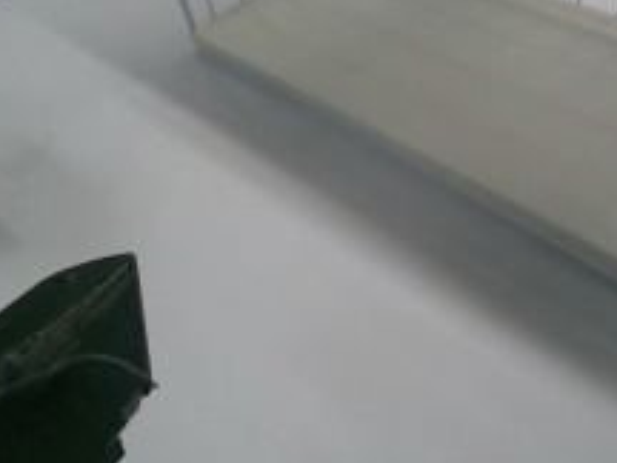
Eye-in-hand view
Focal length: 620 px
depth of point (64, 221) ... 0.328 meters
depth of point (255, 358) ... 0.254 meters
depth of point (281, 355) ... 0.252 meters
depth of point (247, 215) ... 0.305 meters
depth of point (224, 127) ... 0.352 meters
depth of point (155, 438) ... 0.241 meters
